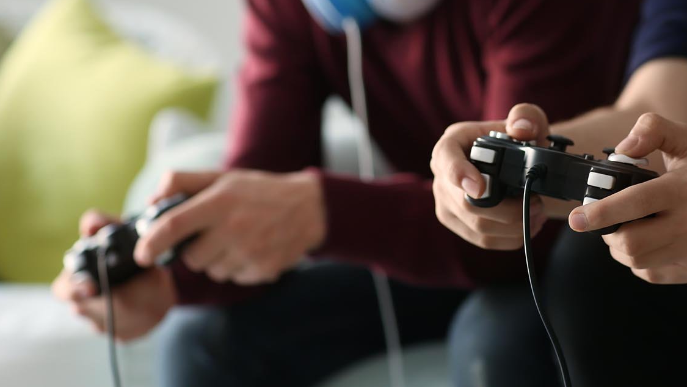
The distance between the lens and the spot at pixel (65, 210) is 2.05 m.
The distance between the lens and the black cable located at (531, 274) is 1.16 m.
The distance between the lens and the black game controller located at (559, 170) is 1.14 m.
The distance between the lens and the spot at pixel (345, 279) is 1.73 m.
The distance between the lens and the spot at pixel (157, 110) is 2.19 m.
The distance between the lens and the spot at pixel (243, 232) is 1.52 m.
